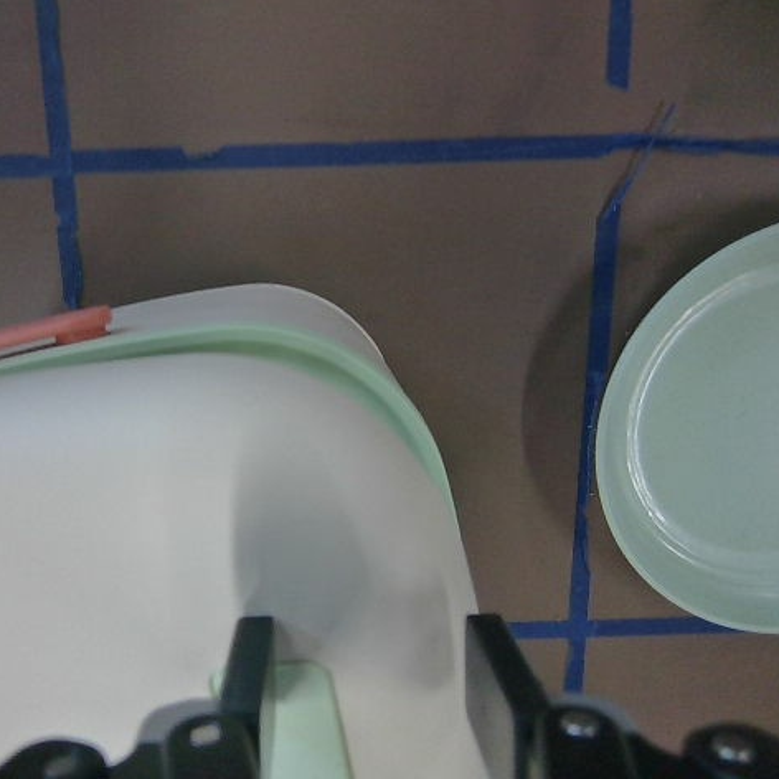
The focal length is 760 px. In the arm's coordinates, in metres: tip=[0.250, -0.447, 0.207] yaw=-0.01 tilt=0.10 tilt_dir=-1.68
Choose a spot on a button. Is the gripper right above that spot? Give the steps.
Button: pixel (304, 725)
Going straight down, the gripper lands at: (368, 649)
Gap right in the image: about -0.015 m
Gap up in the image: about -0.013 m
Image right, in the arm's axes = (cos(yaw), sin(yaw)) = (cos(-0.01), sin(-0.01)) = (1.000, -0.010)
Image up, in the arm's axes = (-sin(yaw), cos(yaw)) = (0.010, 1.000)
Move = gap right * image right + gap up * image up = -0.015 * (1.000, -0.010) + (-0.013) * (0.010, 1.000) = (-0.015, -0.013) m
Goal = tip + move = (0.250, -0.447) + (-0.015, -0.013) = (0.235, -0.460) m
Distance to move = sqrt((-0.015)^2 + (-0.013)^2) = 0.01985 m
Lined up (within 0.02 m)? 0.01985 < 0.02, so yes
